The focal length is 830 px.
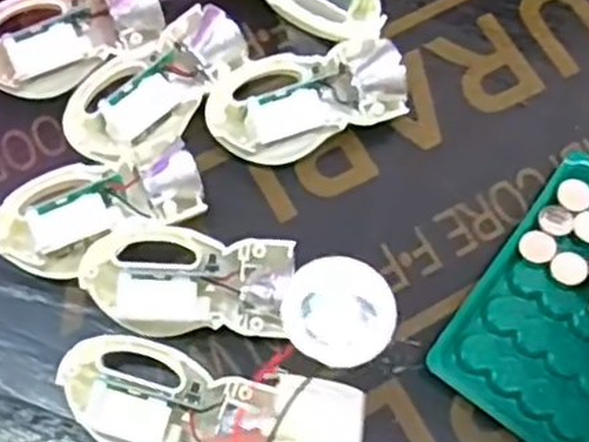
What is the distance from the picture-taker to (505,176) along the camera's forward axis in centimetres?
29.5

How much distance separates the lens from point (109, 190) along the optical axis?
26.2 centimetres

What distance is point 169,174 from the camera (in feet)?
0.86

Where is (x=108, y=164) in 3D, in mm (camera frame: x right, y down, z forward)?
(-62, -19, 271)

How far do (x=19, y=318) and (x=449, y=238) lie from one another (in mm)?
146

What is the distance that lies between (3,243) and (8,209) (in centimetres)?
1.1

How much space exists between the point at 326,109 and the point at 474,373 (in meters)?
0.10

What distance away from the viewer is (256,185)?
0.29 m

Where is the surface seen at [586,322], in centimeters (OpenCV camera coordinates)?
(9.4, 3.3, 27.6)

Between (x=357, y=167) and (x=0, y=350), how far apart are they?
13.5 cm

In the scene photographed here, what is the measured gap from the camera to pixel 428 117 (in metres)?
0.30

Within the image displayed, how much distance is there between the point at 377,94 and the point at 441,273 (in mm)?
64

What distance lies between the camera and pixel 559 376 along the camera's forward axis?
27.1 centimetres

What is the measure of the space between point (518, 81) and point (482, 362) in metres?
0.10

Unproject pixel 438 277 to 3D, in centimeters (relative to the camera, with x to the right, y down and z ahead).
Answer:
(4.8, 1.9, 28.1)

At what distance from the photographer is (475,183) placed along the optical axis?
11.56 inches

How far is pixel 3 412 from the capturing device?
25.4 cm

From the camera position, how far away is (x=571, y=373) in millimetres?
271
